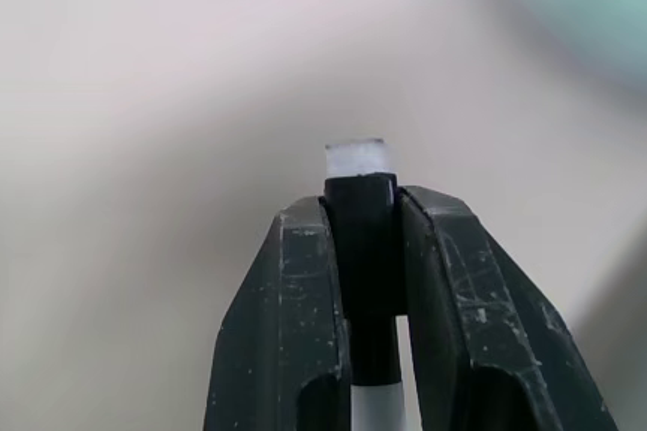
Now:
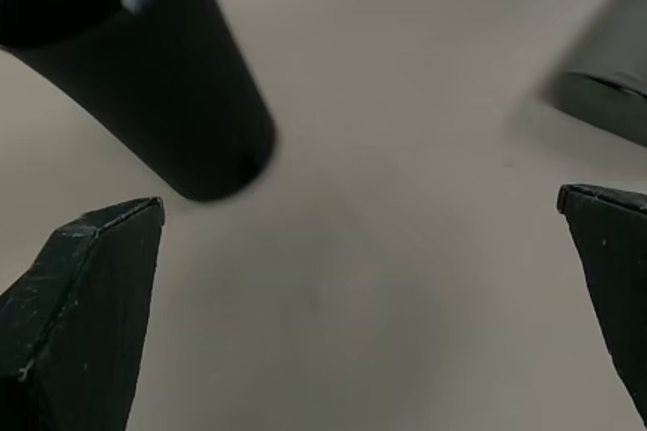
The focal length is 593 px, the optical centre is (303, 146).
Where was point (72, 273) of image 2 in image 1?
on the gripper
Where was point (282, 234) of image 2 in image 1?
out of view
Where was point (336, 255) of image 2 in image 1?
out of view
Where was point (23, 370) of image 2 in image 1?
on the gripper
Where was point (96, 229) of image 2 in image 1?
on the gripper
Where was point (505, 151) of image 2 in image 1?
out of view
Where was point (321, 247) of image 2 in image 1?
out of view
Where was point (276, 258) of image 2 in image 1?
out of view
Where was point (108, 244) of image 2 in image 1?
on the gripper
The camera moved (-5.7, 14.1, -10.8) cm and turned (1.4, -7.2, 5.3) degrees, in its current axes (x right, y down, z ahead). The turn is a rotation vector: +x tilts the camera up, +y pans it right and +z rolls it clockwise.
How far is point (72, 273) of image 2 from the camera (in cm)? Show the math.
Match in image 1: it moves with the camera, so can't triangulate
Depth by eye ≈ 7.1 cm
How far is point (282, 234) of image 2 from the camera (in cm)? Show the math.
Match in image 1: out of view, so can't triangulate
Depth by eye ≈ 24.5 cm
